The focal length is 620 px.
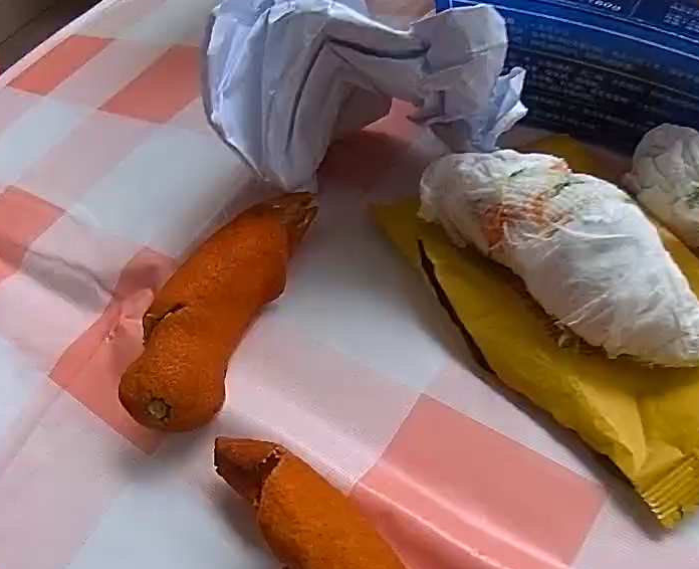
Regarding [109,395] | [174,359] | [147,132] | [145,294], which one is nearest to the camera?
[174,359]

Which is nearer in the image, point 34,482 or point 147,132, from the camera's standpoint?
point 34,482

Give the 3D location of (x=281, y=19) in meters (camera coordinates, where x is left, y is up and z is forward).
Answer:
(0.019, 0.075, 0.163)

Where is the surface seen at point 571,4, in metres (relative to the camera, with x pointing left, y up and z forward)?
(-0.066, 0.091, 0.171)

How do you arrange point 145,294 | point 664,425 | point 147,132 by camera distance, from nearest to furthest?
point 664,425 < point 145,294 < point 147,132

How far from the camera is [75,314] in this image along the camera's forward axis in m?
0.199

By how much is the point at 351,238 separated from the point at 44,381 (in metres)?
0.110

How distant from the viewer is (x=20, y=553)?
0.149m

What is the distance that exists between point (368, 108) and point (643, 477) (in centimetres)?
14.5

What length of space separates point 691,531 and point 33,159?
302mm

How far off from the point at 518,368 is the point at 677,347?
0.041 meters

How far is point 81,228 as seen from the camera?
226mm

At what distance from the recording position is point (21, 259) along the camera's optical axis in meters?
0.224

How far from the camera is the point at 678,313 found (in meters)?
0.136

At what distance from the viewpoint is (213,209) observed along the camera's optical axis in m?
0.215

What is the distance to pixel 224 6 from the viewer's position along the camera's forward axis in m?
0.165

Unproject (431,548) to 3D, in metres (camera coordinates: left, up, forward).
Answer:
(-0.019, -0.061, 0.134)

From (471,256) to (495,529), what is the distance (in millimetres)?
75

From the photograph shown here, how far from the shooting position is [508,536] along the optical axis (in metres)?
0.133

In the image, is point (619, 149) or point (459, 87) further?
point (619, 149)

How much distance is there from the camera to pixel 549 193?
6.02 inches

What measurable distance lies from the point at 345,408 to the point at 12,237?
0.168m
